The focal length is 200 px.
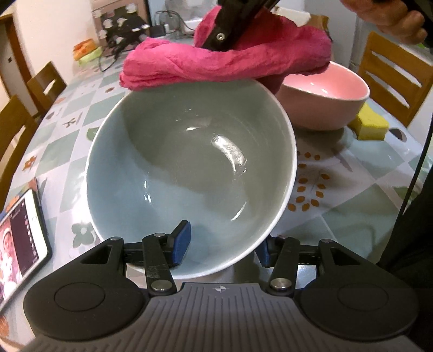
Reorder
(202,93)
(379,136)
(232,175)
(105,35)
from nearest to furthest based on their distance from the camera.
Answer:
(202,93), (232,175), (379,136), (105,35)

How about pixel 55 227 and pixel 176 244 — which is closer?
pixel 176 244

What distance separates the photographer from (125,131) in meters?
0.153

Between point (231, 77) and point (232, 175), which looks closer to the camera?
point (231, 77)

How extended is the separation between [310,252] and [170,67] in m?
0.133

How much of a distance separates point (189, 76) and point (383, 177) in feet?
0.839

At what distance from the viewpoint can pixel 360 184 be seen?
202mm

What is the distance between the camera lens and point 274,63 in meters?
0.102

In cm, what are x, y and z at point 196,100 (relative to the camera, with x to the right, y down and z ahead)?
(-2.0, -6.1, 15.1)

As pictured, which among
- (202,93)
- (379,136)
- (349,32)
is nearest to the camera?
(202,93)

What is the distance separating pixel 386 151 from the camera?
232 millimetres

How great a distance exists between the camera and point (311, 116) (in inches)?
8.23

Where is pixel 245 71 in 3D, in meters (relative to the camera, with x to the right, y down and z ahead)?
(0.014, -0.063, 0.107)

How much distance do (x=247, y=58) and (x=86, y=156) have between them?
28.7cm

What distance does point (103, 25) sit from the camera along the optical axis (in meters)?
0.607

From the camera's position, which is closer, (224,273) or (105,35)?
(224,273)

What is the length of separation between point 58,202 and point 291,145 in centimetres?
29.3

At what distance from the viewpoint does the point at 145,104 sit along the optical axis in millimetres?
147

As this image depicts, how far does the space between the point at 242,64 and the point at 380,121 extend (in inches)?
10.59

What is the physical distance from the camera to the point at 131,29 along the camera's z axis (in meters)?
0.532

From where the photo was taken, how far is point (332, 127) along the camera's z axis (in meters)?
0.221

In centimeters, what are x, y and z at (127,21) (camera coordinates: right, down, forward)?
(-35.2, -58.2, 52.1)

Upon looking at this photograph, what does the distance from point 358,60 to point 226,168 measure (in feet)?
4.139
